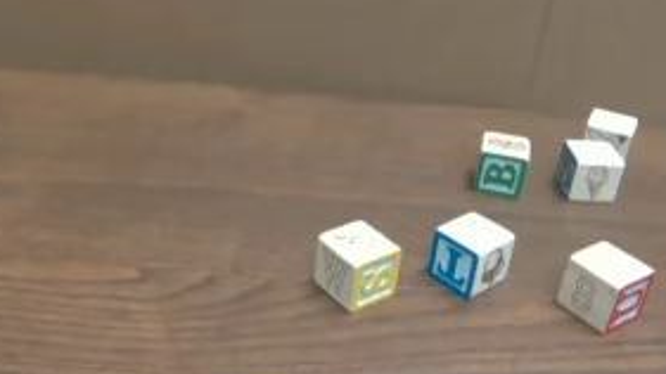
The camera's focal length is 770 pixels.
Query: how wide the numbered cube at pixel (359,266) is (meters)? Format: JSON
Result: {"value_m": 0.048}
